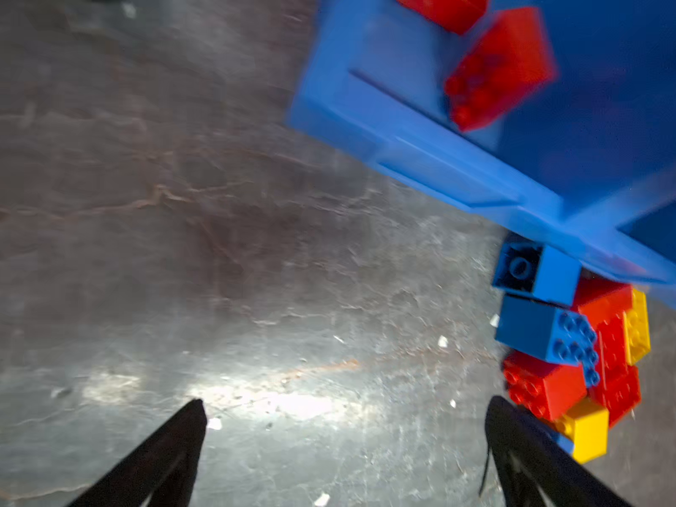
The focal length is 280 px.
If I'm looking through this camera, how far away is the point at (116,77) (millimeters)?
The point at (116,77) sits about 124 mm away.

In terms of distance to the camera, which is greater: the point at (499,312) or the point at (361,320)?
That would be the point at (499,312).

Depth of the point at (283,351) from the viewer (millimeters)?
Maybe 156 mm.

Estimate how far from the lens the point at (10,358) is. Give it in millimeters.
Roughly 119 mm from the viewpoint.

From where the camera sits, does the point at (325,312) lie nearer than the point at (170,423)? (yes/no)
No.

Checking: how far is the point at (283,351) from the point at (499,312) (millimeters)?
roughly 159 mm

